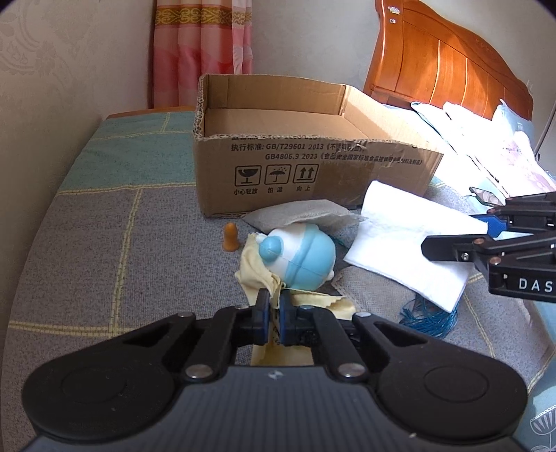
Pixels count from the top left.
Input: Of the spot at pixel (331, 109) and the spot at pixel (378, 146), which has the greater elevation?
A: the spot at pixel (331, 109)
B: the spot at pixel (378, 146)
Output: B
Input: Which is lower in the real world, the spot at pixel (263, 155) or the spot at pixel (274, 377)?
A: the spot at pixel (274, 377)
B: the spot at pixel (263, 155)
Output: B
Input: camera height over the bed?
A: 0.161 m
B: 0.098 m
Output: A
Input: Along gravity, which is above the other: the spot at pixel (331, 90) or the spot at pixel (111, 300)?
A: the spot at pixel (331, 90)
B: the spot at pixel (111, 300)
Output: A
